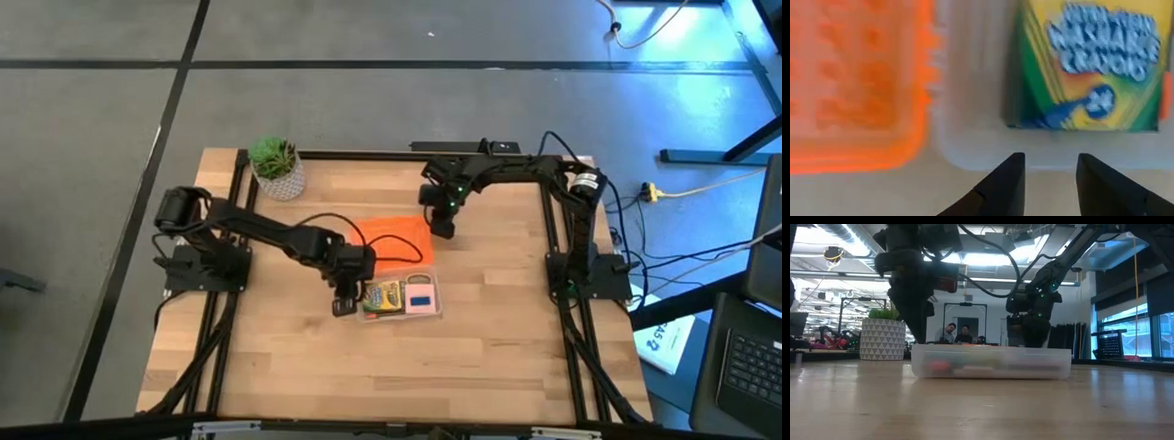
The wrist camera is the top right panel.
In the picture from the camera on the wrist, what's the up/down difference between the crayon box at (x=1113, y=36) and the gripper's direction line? Up 0.045 m
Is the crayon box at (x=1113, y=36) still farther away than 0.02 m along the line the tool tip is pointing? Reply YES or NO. YES
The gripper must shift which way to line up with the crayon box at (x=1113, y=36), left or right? Right
